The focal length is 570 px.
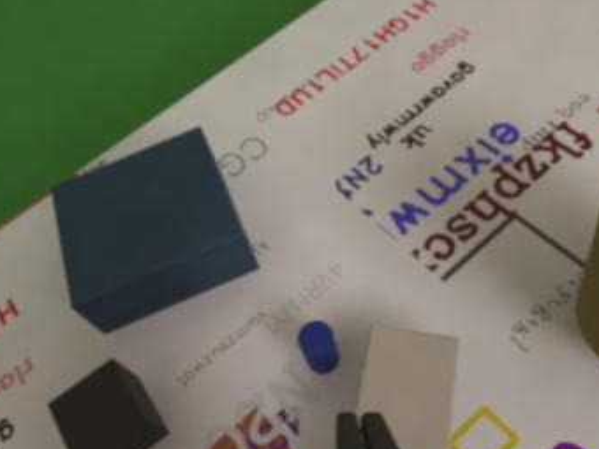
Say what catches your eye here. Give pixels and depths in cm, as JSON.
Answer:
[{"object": "block", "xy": [413, 400], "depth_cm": 19.1}, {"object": "box", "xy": [148, 233], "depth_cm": 23.8}, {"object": "cube", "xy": [106, 419], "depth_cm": 20.4}, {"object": "cap", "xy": [319, 347], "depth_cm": 21.1}]

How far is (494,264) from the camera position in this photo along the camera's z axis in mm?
242

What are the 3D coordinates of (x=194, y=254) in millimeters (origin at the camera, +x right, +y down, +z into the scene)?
(-43, 12, 230)

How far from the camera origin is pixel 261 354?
0.237 meters

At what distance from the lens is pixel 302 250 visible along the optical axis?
0.260 meters

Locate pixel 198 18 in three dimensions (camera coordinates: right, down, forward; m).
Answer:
(-0.119, -0.242, 0.660)

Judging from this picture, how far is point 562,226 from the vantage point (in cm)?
24.6

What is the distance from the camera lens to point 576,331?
223mm

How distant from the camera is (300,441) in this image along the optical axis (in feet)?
0.713

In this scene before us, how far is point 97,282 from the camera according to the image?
9.04 inches

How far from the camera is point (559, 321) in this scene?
0.226 meters
